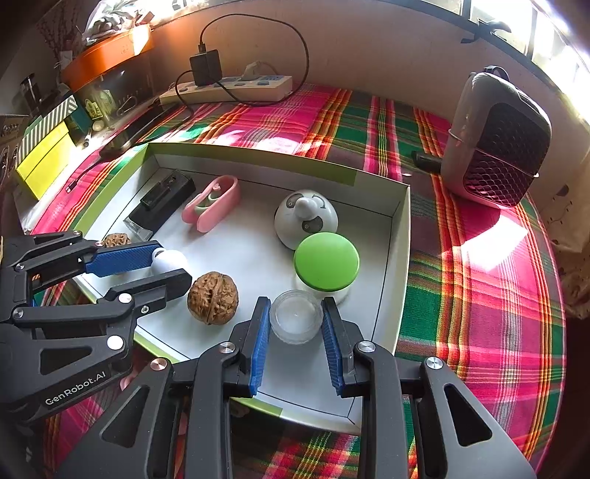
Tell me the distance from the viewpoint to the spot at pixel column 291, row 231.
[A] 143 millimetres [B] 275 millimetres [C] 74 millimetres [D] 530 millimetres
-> A
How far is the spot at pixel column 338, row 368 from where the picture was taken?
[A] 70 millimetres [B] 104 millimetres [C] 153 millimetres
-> A
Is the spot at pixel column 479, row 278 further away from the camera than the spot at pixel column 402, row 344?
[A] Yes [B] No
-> A
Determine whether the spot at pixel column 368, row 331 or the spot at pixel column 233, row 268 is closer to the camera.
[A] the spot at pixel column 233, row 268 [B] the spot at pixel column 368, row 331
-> B
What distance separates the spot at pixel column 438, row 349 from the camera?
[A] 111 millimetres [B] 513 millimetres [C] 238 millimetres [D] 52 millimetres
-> A
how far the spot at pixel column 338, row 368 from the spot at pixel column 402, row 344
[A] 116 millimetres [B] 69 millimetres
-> B
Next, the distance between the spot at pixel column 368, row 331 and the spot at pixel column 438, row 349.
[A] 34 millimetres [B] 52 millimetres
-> B
